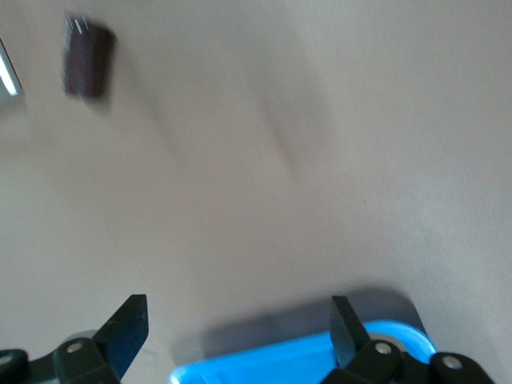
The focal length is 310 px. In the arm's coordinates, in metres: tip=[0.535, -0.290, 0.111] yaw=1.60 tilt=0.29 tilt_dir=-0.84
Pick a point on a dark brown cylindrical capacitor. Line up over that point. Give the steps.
Dark brown cylindrical capacitor: at (88, 40)
Where the gripper would land: (277, 229)
Offset right in the picture: about -0.151 m
Offset up in the picture: about 0.159 m
Picture right, in the arm's axes = (cos(yaw), sin(yaw)) = (cos(1.60), sin(1.60)) = (-0.029, 1.000)
Picture up, in the arm's axes = (-sin(yaw), cos(yaw)) = (-1.000, -0.029)
Move = offset right * picture right + offset up * picture up = -0.151 * (-0.029, 1.000) + 0.159 * (-1.000, -0.029) = (-0.155, -0.156) m
Goal = tip + move = (0.535, -0.290) + (-0.155, -0.156) = (0.380, -0.446) m
Distance to move = sqrt((-0.155)^2 + (-0.156)^2) = 0.220 m
Lined up to begin with (within 0.02 m)? 0.220 >= 0.02, so no
